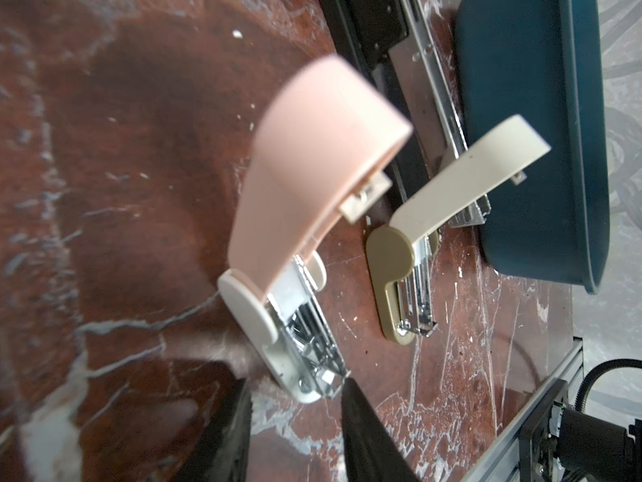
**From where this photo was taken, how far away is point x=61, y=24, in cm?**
Estimated at 6 cm.

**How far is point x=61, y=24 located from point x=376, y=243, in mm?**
132 mm or so.

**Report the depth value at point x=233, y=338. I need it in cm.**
Looks like 10 cm.

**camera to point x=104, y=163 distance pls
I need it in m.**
The depth is 0.07 m.

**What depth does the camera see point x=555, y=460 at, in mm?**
Roughly 344 mm.

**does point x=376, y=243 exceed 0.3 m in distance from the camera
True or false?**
false

